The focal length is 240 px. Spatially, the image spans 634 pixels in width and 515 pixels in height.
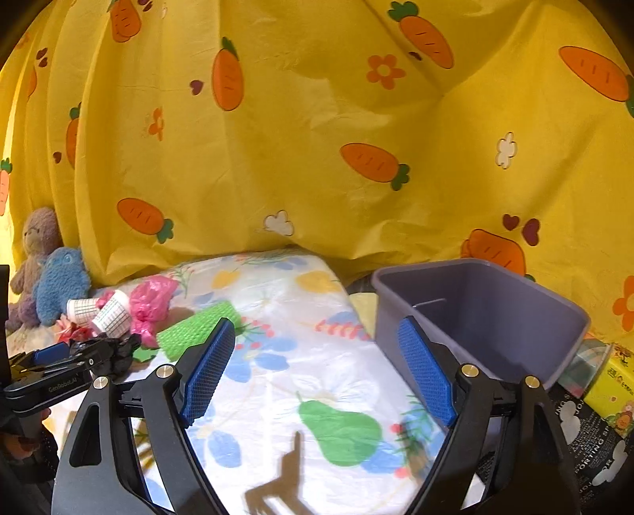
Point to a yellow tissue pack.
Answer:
(610, 392)

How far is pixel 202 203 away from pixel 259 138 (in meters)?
0.170

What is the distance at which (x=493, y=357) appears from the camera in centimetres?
29.8

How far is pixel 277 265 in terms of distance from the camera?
18.46 inches

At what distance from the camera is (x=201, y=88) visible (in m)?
0.321

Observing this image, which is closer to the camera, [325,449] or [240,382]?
[325,449]

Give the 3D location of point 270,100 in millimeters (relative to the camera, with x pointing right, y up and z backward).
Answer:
(-92, 326, -419)

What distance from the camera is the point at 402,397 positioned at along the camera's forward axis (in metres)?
0.198

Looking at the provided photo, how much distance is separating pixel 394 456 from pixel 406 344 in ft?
0.422

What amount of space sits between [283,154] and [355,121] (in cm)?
17.4

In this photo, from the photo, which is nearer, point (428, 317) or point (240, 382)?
point (240, 382)

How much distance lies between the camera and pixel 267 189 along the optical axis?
437mm

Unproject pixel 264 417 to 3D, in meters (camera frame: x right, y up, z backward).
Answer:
(-0.048, -0.150, -0.193)

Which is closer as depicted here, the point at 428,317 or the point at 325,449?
the point at 325,449

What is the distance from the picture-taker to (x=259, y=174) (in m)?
0.420

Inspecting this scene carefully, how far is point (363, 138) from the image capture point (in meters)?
0.480

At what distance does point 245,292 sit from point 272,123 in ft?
1.083

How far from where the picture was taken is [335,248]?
54.6 centimetres

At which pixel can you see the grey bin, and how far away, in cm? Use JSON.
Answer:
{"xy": [495, 313], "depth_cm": 30.3}
